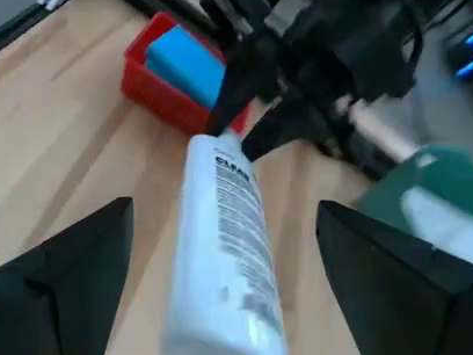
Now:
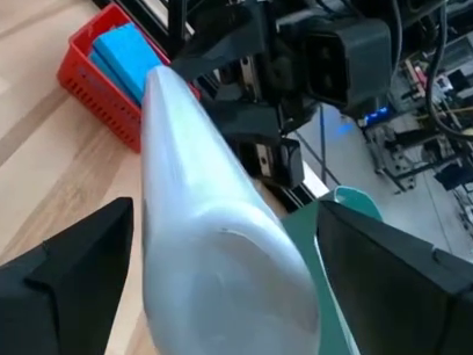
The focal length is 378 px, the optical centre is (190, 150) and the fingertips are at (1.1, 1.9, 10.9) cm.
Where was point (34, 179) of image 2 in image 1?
[115, 183]
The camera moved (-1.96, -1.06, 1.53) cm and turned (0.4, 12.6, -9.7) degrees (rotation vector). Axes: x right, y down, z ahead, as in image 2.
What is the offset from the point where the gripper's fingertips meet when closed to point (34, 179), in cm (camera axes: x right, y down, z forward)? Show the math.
Match in image 1: (115, 183)
Lens distortion: small, but there's too little parallax to triangulate reliably
Estimated depth ≈ 32.8 cm
Right of the camera = (x - centre x) * depth / focal length = (34 - 190) * 32.8 / 378 = -13.5 cm
Down from the camera = (y - centre y) * depth / focal length = (179 - 150) * 32.8 / 378 = 2.5 cm
From the fingertips = (right, down, depth) - fingertips = (-13.5, 2.5, 32.8) - (1.1, 1.9, 10.9) = (-14.6, 0.6, 21.9) cm
Between the fingers? no
